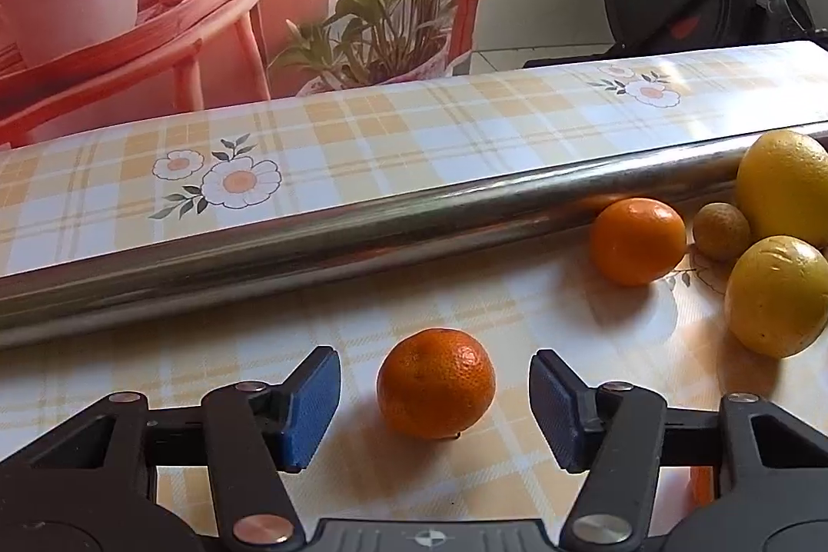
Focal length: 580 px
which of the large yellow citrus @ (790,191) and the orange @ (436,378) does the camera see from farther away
the large yellow citrus
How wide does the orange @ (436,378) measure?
34 mm
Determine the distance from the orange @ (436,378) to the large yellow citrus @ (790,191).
177 mm
